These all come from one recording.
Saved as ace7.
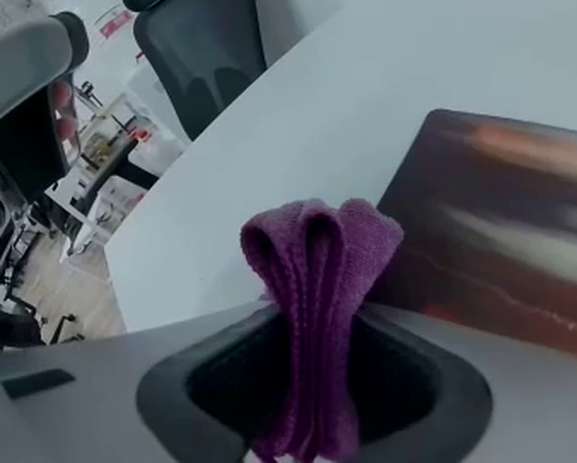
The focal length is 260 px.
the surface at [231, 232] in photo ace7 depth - 21.3 centimetres
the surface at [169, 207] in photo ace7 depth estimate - 28.7 centimetres
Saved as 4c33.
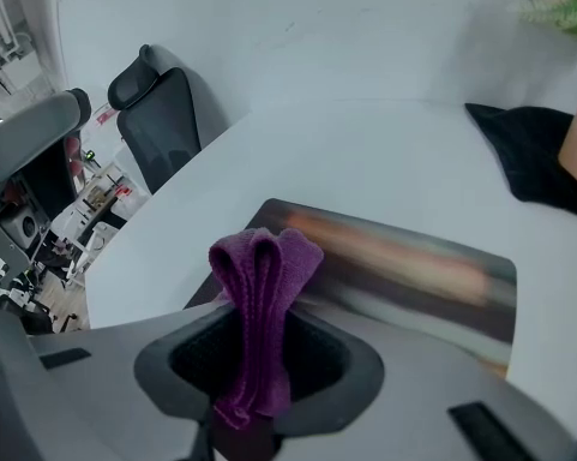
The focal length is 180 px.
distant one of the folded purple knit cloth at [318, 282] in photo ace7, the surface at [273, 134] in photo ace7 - the surface at [273, 134] in photo ace7
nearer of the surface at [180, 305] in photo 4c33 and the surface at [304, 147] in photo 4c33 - the surface at [180, 305] in photo 4c33
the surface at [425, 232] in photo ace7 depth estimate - 12.9 centimetres
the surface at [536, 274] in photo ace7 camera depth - 8.9 centimetres
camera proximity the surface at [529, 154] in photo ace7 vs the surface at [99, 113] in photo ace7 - the surface at [529, 154] in photo ace7
